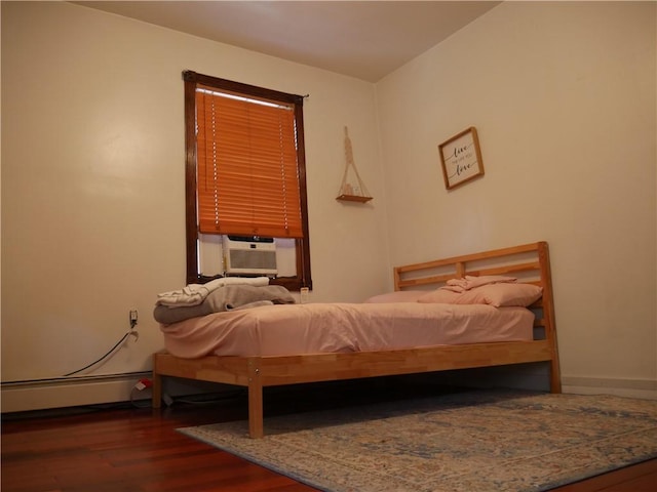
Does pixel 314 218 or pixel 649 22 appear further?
pixel 314 218

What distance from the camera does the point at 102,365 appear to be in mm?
3143

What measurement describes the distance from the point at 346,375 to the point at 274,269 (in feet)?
5.44

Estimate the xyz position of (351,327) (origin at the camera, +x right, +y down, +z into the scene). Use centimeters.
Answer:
(11, 37, 236)

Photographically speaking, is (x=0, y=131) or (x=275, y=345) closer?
(x=275, y=345)

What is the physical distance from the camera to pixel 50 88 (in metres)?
3.24

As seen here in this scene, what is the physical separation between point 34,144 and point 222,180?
119 cm

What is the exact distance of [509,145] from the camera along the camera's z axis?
11.4ft

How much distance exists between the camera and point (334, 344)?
7.52 feet

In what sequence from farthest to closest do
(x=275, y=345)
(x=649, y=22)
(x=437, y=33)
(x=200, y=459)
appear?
(x=437, y=33) > (x=649, y=22) > (x=275, y=345) > (x=200, y=459)

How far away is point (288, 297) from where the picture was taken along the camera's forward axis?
2.90m

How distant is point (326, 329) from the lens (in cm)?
229

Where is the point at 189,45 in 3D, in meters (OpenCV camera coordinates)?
(-1.02, -1.47, 3.80)

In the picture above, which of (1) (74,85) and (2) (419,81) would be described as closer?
(1) (74,85)

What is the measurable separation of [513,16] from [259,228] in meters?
2.27

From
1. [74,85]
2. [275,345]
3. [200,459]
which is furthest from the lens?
[74,85]

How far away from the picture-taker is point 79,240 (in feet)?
10.4

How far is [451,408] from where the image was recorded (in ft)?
8.57

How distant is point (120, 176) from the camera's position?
11.1 feet

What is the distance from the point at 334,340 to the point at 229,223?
1.67 meters

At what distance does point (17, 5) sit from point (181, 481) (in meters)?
3.14

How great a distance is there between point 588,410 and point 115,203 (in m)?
2.92

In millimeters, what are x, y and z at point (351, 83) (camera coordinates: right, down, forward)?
(204, -1437, 4578)
